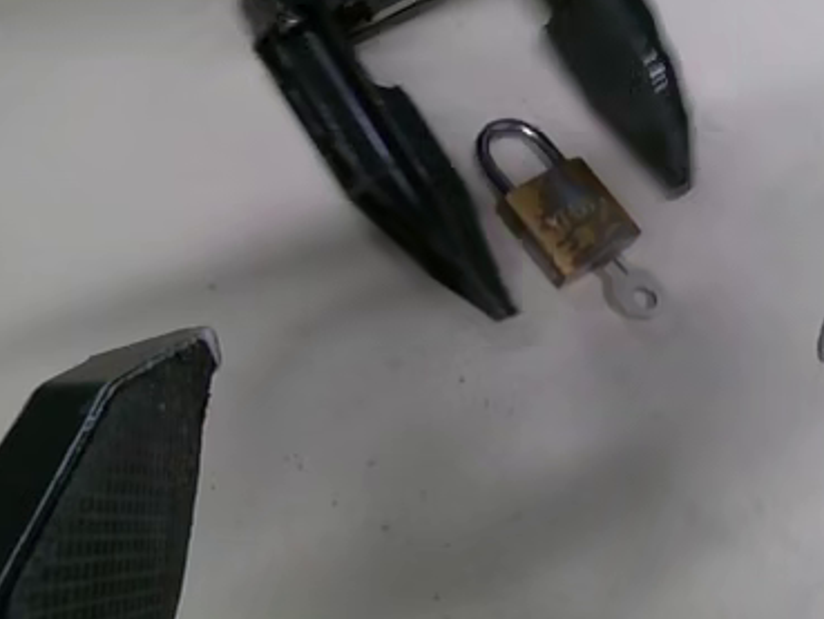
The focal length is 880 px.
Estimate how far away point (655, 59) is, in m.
0.198
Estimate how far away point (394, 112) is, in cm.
17.9
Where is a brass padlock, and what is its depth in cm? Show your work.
Position in the image: (568, 220)
Opposite edges: (493, 124), (643, 316)
Span in the image = √((643 - 493)² + (316 - 124)²) = 244 px
Real span ≈ 5.8 cm
Depth = focal length · real span / span in the image = 880 · 5.8 / 244 = 20.9 cm
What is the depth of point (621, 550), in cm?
17.3
